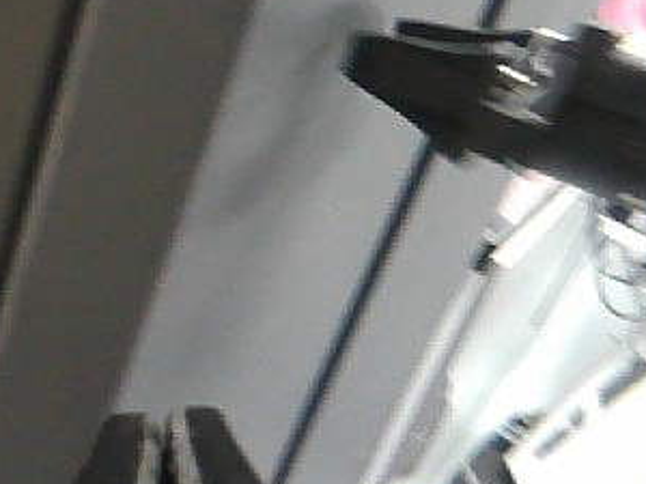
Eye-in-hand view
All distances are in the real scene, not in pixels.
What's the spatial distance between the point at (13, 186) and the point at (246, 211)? approximately 11.0 cm
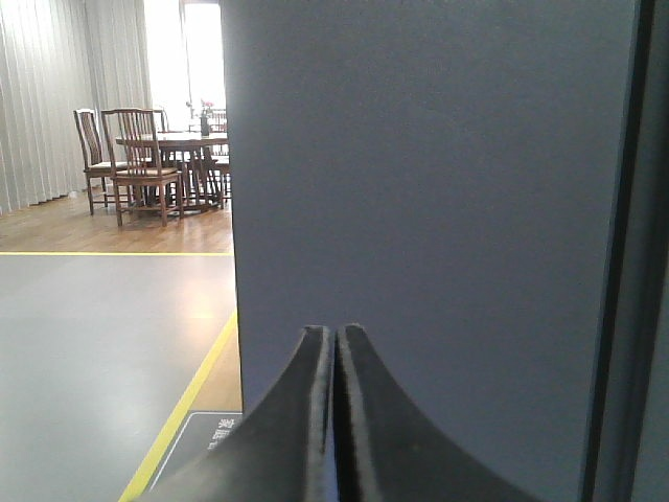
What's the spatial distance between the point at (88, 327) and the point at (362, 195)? approximately 246.7 cm
